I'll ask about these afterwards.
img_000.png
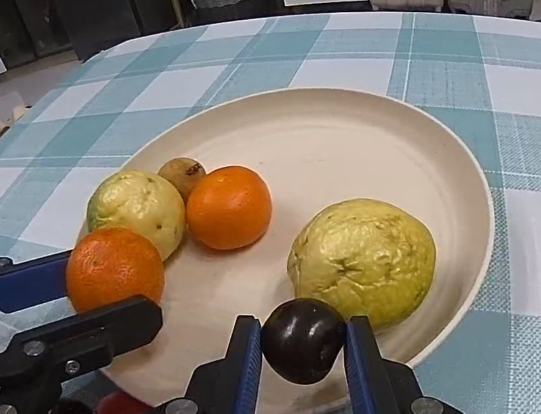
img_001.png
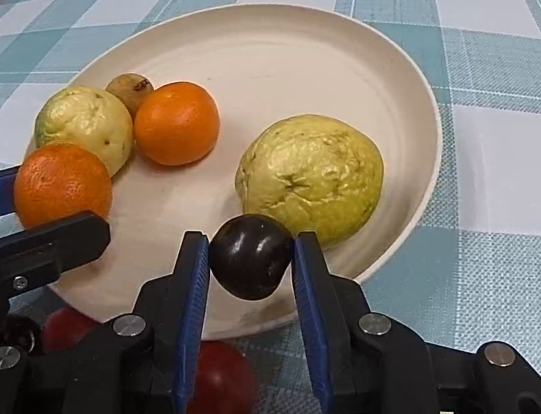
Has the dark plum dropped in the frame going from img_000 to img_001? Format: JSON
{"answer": "no"}
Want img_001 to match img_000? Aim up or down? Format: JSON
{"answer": "up"}
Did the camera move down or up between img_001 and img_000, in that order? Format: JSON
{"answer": "up"}
